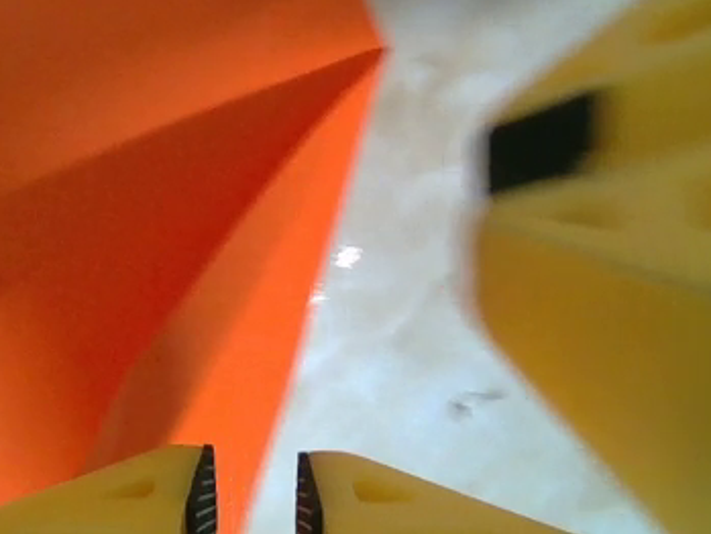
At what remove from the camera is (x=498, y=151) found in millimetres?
102

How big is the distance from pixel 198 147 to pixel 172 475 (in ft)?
0.200

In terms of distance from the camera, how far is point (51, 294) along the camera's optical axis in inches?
4.70

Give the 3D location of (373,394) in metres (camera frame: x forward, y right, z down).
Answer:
(0.161, 0.003, 0.025)

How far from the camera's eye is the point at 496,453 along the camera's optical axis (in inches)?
7.32

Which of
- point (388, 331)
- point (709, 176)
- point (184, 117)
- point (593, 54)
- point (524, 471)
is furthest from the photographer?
point (524, 471)

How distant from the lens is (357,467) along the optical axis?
0.087m

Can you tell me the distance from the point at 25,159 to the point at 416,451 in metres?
0.100

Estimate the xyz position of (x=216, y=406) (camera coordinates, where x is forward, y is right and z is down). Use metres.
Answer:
(0.142, -0.025, 0.024)

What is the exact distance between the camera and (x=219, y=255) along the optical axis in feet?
0.439

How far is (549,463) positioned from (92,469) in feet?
0.362

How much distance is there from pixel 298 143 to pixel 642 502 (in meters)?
0.080

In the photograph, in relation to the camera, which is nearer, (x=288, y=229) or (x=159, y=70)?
(x=159, y=70)

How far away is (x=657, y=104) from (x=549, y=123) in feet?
0.039

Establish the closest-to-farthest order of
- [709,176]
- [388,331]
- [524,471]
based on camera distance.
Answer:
[709,176] → [388,331] → [524,471]

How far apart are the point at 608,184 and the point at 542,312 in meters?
0.013

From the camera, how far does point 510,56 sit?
0.158m

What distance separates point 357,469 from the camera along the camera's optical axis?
0.282 ft

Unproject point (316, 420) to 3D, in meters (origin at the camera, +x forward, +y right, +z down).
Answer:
(0.155, -0.008, 0.029)

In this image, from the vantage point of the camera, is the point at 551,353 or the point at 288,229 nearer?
the point at 551,353

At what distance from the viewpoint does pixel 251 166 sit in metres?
0.133

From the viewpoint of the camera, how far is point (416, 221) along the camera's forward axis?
15.6 centimetres

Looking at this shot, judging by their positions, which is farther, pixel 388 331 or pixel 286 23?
pixel 388 331
